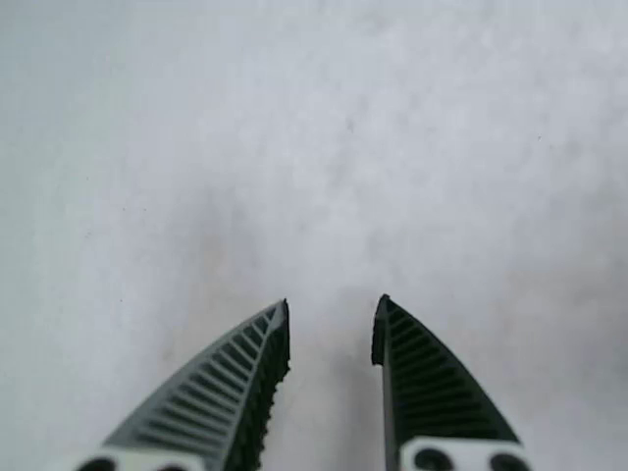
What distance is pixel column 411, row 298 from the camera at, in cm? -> 13.4 cm.
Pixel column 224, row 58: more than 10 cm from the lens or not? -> Yes.
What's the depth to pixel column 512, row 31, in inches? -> It's roughly 5.5 in from the lens.
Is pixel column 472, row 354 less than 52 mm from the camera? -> No.
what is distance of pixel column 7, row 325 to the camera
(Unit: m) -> Its depth is about 0.202 m.
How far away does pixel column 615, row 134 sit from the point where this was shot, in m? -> About 0.122 m.
